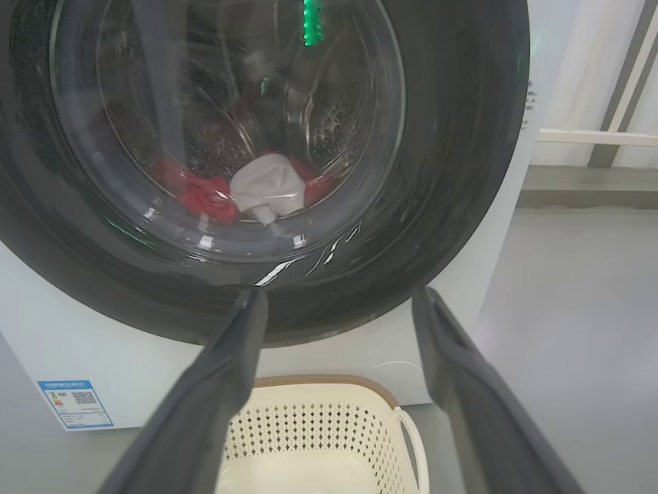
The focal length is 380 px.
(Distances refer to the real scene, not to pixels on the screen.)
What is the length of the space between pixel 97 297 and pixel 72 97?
0.604 ft

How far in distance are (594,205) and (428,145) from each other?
1.344 meters

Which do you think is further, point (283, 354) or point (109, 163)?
point (283, 354)

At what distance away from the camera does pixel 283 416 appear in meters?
0.501

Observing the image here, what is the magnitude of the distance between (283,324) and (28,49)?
1.042 feet

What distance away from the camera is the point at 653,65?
1291 mm

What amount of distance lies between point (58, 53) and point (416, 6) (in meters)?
0.282

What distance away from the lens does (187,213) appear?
44.6 cm

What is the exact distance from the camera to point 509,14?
0.873 ft

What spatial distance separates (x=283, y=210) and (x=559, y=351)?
63.5cm

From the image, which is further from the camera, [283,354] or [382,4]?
[283,354]

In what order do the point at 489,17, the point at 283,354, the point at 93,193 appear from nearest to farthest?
the point at 489,17 < the point at 93,193 < the point at 283,354

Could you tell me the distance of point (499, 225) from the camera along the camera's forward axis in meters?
0.416

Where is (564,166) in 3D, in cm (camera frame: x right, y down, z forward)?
(97.3, -33.1, 151.6)

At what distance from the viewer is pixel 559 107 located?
1.338 m

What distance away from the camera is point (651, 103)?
1.361m

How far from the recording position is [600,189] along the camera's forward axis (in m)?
1.314

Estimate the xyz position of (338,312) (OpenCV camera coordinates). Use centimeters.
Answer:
(1.0, 7.0, 39.5)

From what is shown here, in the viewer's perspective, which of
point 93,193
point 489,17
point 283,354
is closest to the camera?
point 489,17

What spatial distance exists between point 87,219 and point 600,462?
75.2 cm

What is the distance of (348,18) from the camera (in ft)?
1.095

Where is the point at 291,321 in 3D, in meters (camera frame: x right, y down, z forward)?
(-0.040, 0.080, 0.400)

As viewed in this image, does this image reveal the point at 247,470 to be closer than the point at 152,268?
No
